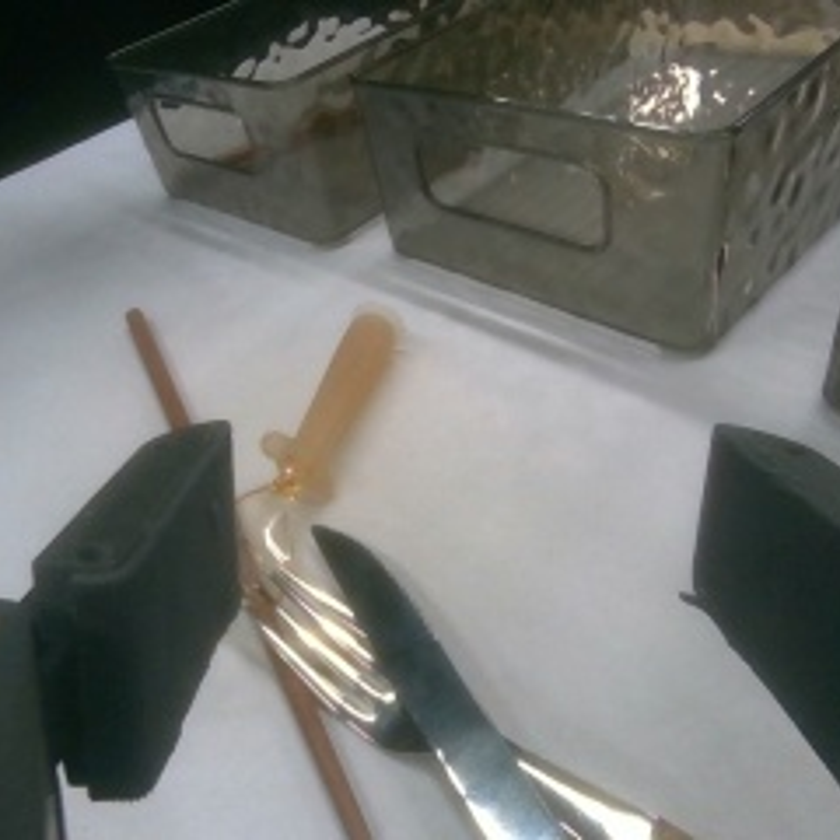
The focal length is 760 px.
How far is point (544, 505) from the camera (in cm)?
21.9
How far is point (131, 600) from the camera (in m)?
0.066
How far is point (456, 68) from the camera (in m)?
0.330
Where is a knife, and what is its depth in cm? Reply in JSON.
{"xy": [474, 750], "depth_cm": 16.9}
